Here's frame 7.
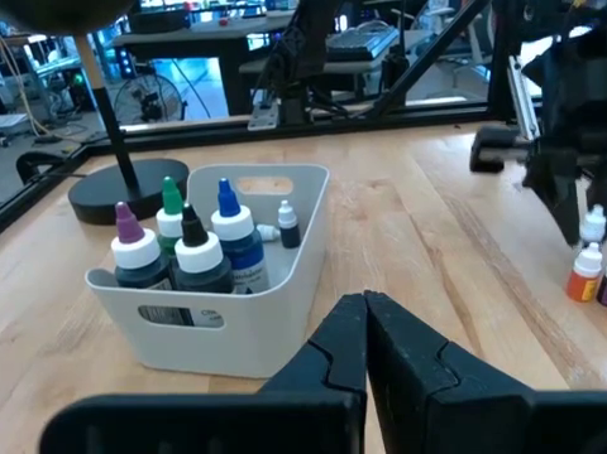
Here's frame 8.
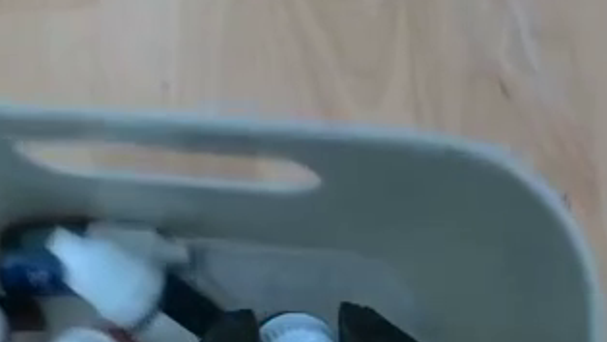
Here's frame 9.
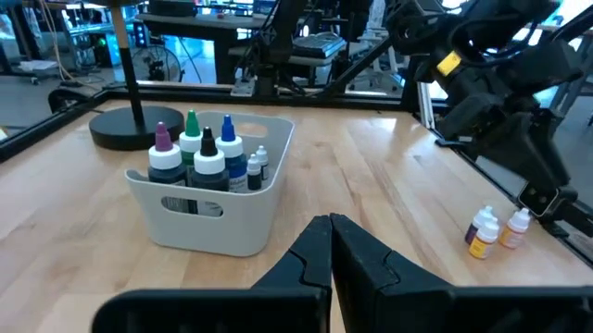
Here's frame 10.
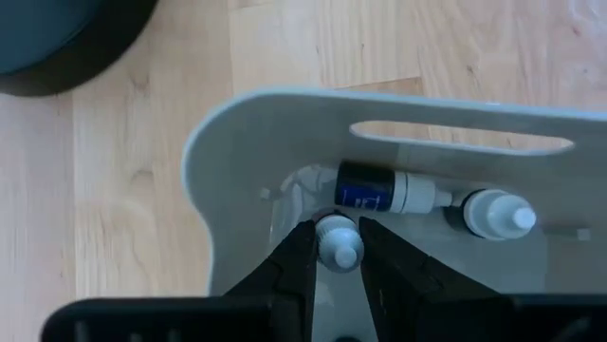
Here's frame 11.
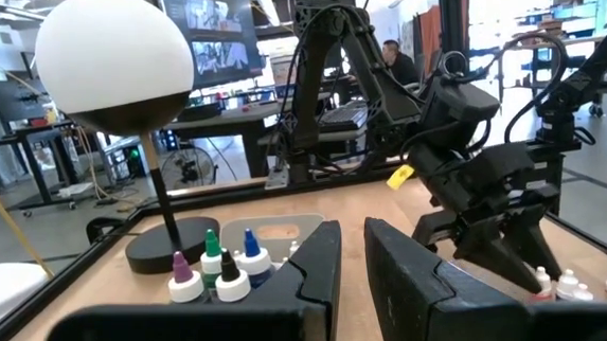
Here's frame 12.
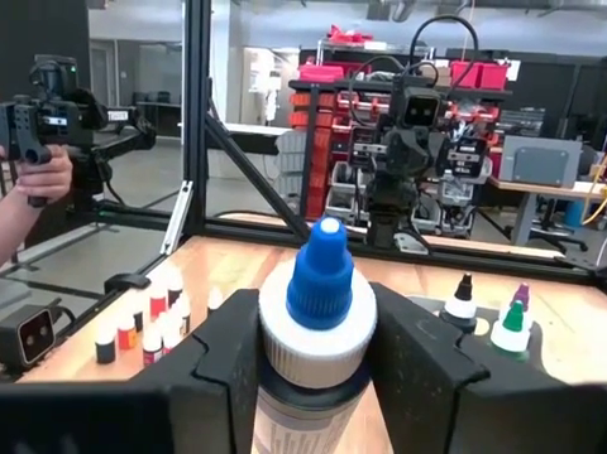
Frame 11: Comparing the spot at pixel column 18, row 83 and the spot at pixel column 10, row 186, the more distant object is the spot at pixel column 10, row 186.
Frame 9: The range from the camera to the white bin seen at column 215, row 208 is 0.279 metres.
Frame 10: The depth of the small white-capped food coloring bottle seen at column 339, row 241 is 0.089 metres.
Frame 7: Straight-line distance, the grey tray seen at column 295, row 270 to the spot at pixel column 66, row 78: 4.610 metres.
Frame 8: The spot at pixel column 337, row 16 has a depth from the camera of 0.188 metres.
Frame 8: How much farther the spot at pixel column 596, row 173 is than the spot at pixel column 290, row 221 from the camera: 0.038 metres.
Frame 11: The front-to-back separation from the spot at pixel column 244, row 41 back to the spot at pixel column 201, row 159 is 1.892 metres.
